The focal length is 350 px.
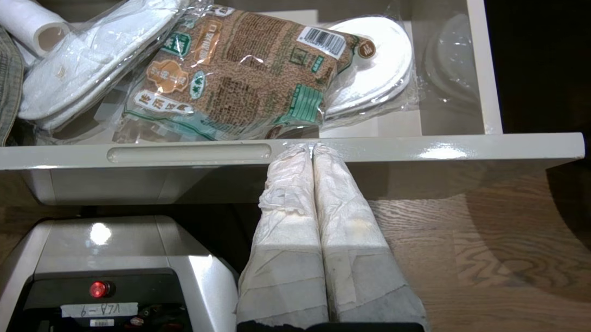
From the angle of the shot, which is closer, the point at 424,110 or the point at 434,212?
the point at 424,110

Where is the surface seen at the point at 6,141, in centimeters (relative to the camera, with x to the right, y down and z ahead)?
(-36.8, -3.2, 42.3)

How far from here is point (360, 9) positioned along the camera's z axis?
510 millimetres

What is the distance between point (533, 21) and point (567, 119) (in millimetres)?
280

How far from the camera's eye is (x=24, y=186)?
29.2 cm

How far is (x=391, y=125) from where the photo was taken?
18.40 inches

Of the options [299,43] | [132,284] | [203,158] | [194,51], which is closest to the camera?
[203,158]

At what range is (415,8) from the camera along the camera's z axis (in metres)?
0.480

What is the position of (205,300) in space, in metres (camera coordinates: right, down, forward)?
(-0.148, 0.221, 0.554)

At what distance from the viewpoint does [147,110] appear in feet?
1.423

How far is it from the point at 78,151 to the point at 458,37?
14.02 inches

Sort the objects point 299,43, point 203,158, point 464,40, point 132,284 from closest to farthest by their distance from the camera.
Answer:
point 203,158 < point 464,40 < point 299,43 < point 132,284

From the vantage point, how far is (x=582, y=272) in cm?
81.6

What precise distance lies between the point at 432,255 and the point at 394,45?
544mm

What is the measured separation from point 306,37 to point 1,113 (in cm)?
38.8

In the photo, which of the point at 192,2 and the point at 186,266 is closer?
the point at 192,2

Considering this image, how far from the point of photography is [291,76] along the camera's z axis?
399 mm

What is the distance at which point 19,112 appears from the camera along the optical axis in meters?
0.430

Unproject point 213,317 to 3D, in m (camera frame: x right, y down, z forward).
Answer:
(-0.134, 0.247, 0.550)

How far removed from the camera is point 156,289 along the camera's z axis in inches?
22.03

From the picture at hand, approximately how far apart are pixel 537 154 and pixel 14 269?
2.475 feet

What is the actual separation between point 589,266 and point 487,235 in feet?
0.811

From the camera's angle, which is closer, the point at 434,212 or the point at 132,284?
the point at 132,284
